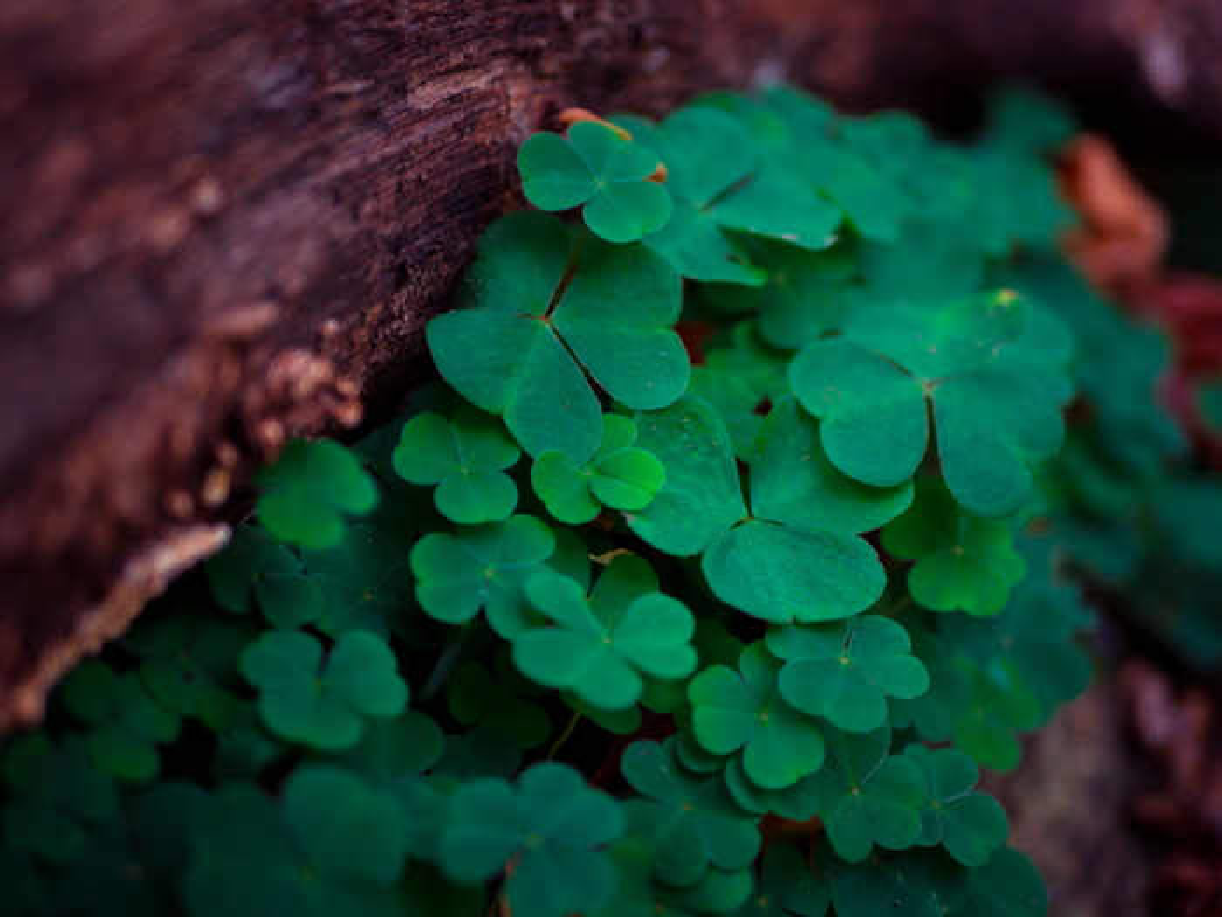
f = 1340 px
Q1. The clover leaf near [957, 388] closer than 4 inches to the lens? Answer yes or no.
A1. no

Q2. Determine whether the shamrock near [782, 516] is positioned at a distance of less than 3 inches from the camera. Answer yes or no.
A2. no

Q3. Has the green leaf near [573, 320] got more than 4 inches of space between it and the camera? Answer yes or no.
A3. yes

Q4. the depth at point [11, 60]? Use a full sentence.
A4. Along the camera's viewing axis, point [11, 60] is 4.1 inches out.

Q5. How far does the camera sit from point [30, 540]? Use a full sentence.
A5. The distance from the camera to point [30, 540] is 4.4 inches.

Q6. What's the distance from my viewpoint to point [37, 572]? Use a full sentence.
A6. The camera depth at point [37, 572] is 4.4 inches.

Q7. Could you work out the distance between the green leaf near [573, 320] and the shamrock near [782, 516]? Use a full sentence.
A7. The vector from the green leaf near [573, 320] to the shamrock near [782, 516] has a length of 1.3 inches.

